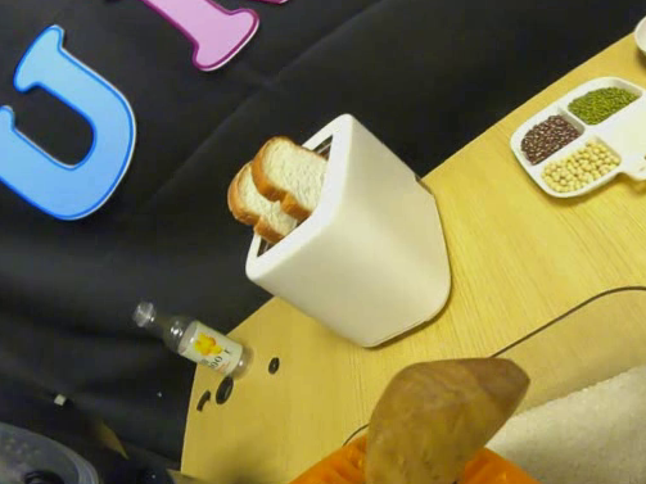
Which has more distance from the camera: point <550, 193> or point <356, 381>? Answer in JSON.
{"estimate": "point <356, 381>"}
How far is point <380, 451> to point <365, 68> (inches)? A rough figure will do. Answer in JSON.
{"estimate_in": 23}
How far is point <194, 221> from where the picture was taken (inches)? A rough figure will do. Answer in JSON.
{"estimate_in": 28}
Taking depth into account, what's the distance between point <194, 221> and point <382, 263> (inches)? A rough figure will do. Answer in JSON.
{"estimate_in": 18}
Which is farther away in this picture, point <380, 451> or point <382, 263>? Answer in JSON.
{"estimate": "point <382, 263>"}
